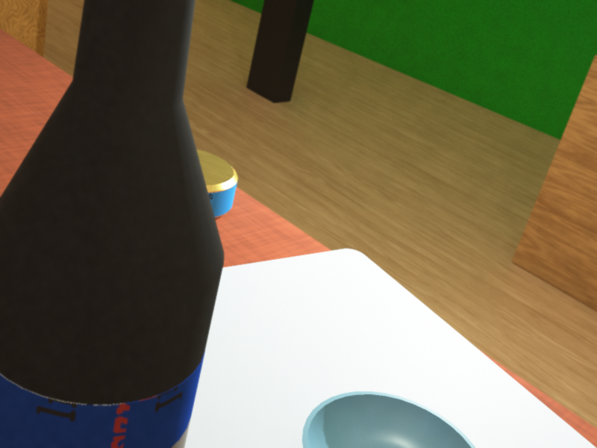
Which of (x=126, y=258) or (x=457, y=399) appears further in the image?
(x=457, y=399)

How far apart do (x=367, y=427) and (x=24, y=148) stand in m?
0.434

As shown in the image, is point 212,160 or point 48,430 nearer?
point 48,430

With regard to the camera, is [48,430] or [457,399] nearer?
[48,430]

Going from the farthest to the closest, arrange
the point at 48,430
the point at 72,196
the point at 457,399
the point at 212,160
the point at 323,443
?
the point at 212,160
the point at 457,399
the point at 323,443
the point at 48,430
the point at 72,196

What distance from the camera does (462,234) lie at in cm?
254.4

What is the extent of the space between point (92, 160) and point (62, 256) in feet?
0.092

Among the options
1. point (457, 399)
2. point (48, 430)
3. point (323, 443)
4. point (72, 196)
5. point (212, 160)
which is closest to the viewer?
point (72, 196)

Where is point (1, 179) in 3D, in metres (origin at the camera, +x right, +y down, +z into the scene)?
(-0.251, -0.038, 0.664)

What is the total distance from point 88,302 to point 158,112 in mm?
57

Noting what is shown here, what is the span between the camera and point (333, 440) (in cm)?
45.8

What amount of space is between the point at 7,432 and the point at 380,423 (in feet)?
0.906

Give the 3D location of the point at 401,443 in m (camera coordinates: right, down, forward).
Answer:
(0.062, 0.132, 0.473)

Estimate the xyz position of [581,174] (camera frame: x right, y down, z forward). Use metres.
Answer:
(0.807, -0.141, 2.234)

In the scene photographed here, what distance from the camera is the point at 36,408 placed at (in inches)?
9.35

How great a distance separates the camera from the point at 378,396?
0.480m

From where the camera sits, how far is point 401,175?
113.78 inches

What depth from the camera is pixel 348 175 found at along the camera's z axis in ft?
9.072

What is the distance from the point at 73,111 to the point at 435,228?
2373mm

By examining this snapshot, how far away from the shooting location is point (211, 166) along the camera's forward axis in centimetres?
69.9

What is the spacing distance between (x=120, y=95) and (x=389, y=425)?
324mm

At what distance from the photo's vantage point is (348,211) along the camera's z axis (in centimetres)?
250.1

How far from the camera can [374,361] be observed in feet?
1.809
